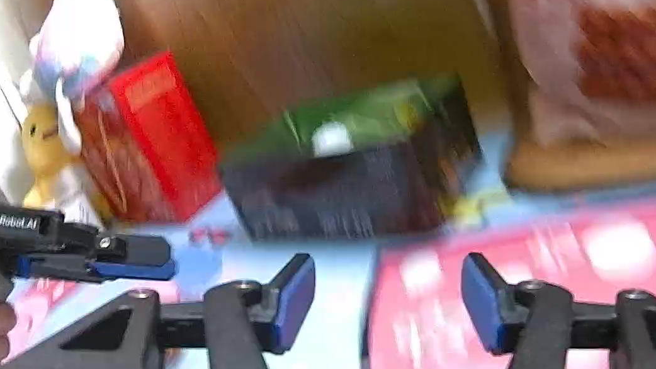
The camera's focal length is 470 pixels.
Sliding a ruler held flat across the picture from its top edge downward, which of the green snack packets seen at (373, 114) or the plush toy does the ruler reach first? The plush toy
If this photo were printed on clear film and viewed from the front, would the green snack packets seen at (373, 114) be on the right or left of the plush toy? Right
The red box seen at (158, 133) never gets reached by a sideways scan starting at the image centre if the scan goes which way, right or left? Right
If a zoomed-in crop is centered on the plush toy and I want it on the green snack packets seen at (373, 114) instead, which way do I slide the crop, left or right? Right
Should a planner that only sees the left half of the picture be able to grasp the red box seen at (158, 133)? Yes
